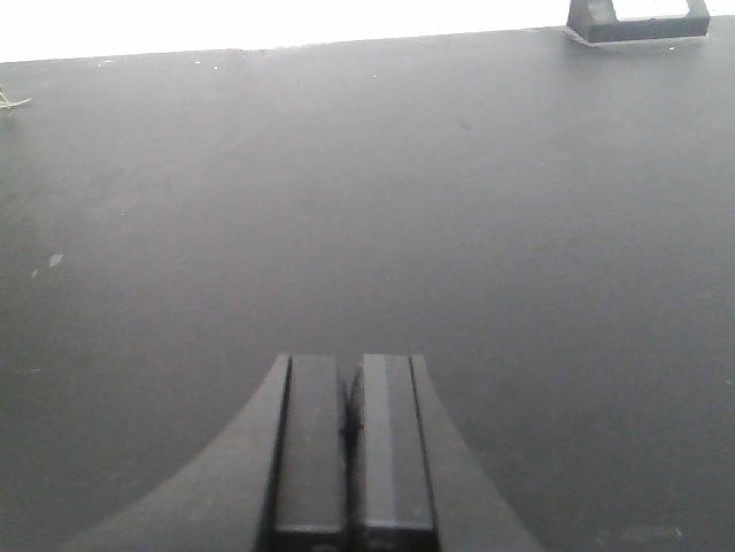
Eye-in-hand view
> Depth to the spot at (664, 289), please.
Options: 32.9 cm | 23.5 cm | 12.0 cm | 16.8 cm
32.9 cm
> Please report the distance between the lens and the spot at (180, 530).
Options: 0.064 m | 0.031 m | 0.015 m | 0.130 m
0.064 m
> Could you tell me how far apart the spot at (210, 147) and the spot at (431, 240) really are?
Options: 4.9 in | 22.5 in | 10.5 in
10.5 in
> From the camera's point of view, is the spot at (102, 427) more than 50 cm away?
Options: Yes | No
No
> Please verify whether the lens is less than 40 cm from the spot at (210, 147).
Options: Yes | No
No
